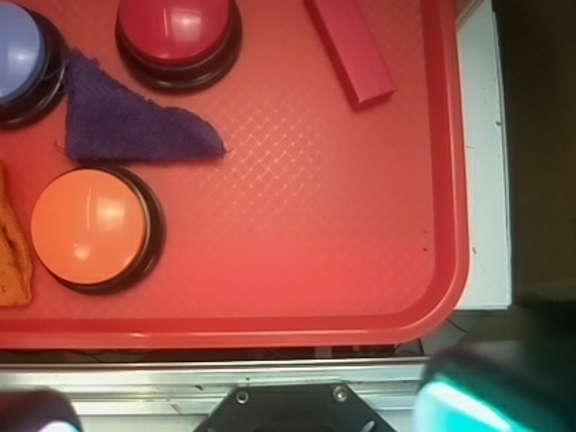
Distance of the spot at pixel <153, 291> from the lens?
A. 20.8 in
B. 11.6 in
B
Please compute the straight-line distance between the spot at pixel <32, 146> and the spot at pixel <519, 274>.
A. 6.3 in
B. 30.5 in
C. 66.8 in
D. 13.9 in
D
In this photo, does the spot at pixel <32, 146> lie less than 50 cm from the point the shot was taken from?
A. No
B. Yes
B
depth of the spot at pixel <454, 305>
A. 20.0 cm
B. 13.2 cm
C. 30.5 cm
C
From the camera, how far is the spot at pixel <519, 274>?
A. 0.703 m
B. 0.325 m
B
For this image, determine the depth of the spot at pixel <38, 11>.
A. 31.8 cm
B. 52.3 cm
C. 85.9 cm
A
